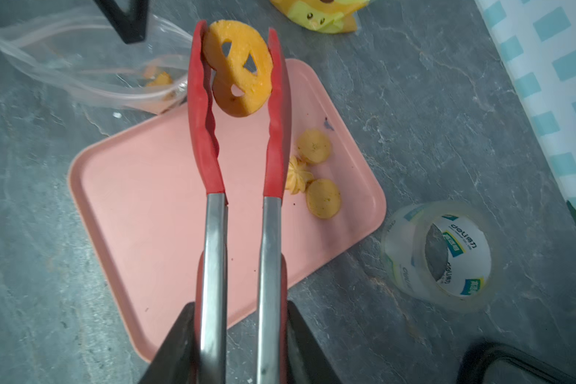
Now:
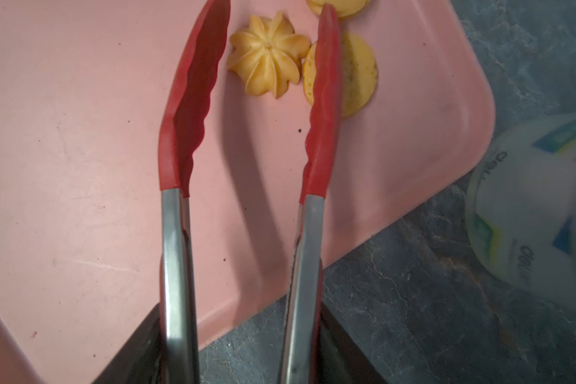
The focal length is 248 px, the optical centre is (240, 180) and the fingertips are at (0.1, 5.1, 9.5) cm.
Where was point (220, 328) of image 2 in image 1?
[247, 311]
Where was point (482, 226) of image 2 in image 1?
[388, 260]
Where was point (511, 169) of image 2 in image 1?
[396, 229]
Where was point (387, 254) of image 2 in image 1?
[341, 273]
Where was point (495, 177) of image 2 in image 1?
[391, 233]
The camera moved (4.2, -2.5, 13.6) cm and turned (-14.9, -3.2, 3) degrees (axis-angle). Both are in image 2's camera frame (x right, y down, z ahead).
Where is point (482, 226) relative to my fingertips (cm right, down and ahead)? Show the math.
In image 1: (388, 260)
Lens distortion: small
Corrected for the turn = (388, 260) rotated by (14.9, 3.2, -3) degrees = (403, 186)
Disparity in x = 403 - 482 = -79 px
Pixels from centre = 403 - 240 = 163 px
Depth = (focal length * move right - pixels from centre * move ahead) / disparity = (248 * 4.2 - 163 * 13.6) / (-79) = (1041.6 - 2216.8) / (-79) = -1175.2 / (-79) = 14.9 cm
Right of the camera ≈ 14.6 cm
Down from the camera ≈ 2.6 cm
Offset = (right, down, depth) - fingertips = (14.6, 2.6, 14.9) - (0.1, 5.1, 9.5) = (14.5, -2.5, 5.4) cm
Is that point where the fingertips would close? no
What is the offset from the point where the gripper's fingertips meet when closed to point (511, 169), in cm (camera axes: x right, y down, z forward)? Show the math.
In image 1: (396, 229)
Lens distortion: small
Corrected for the turn = (396, 229) rotated by (14.9, 3.2, -3) degrees = (415, 156)
Disparity in x = 415 - 511 = -96 px
Pixels from centre = 415 - 240 = 175 px
Depth = (focal length * move right - pixels from centre * move ahead) / disparity = (248 * 4.2 - 175 * 13.6) / (-96) = (1041.6 - 2380) / (-96) = -1338.4 / (-96) = 13.9 cm
Right of the camera = (x - centre x) * depth / focal length = (511 - 240) * 13.9 / 248 = 15.2 cm
Down from the camera = (y - centre y) * depth / focal length = (169 - 180) * 13.9 / 248 = -0.6 cm
Offset = (right, down, depth) - fingertips = (15.2, -0.6, 13.9) - (0.1, 5.1, 9.5) = (15.1, -5.7, 4.4) cm
Is that point where the fingertips would close? no
